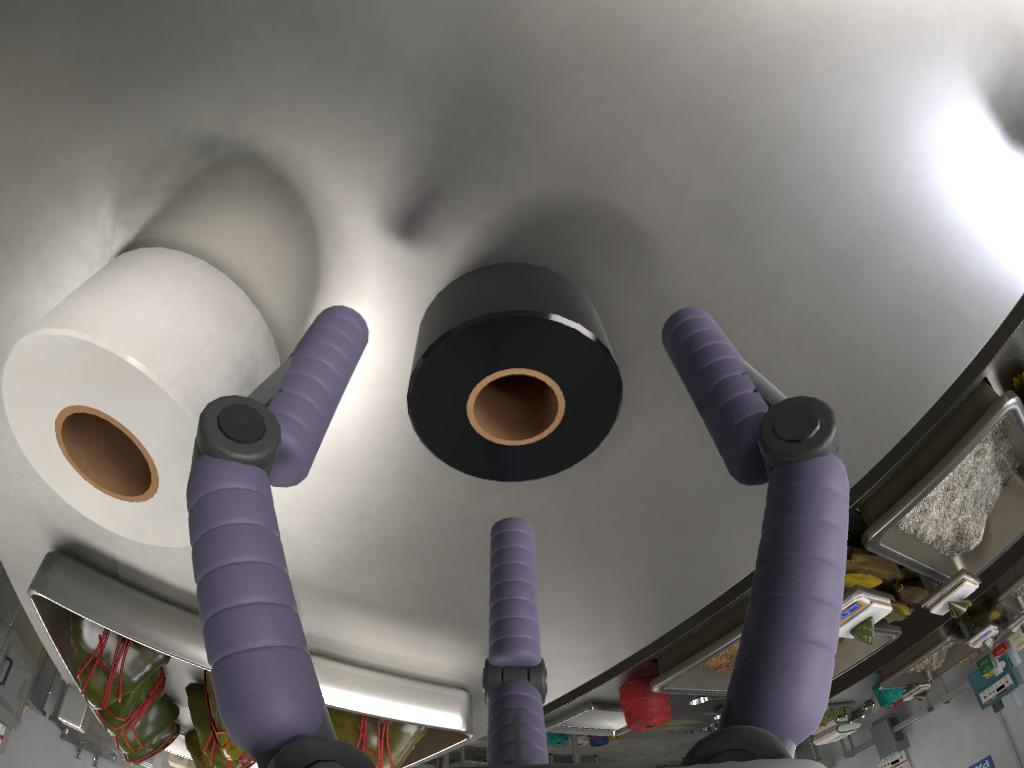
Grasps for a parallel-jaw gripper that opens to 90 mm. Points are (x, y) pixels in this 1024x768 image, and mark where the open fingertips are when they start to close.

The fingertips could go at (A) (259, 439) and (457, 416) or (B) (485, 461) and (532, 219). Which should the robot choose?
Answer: B

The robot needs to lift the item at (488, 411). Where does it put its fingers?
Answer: [[383, 371], [643, 345]]

